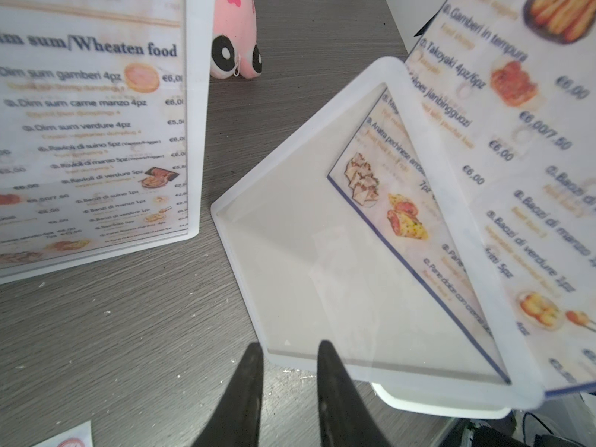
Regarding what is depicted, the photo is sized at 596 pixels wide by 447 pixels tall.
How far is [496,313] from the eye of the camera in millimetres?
122

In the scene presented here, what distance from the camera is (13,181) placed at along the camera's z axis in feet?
0.393

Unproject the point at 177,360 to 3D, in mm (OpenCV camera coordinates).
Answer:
(-112, 119, 230)

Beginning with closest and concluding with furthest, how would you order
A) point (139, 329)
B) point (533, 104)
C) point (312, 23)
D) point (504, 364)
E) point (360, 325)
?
point (533, 104), point (504, 364), point (360, 325), point (139, 329), point (312, 23)

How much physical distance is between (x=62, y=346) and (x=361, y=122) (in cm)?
27.4

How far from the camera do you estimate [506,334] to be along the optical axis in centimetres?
12.1

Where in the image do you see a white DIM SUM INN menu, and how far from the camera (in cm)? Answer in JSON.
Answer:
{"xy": [541, 155], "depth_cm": 10.2}

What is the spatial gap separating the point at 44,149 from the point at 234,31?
21.4 centimetres

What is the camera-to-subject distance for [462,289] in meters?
0.129

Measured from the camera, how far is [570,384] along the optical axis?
0.111 metres

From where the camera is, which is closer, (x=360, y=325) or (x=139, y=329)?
(x=360, y=325)

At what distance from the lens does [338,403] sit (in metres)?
0.068

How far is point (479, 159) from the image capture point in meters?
0.114

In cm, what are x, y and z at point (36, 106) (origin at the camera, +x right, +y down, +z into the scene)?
(-10.9, -4.6, 9.7)

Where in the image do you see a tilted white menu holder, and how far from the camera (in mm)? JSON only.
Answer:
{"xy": [308, 251], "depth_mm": 192}

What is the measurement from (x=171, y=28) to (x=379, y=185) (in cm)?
12.0

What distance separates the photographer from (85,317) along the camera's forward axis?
20.5 centimetres

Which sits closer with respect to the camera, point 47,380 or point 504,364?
point 504,364

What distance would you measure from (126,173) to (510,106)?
197 mm
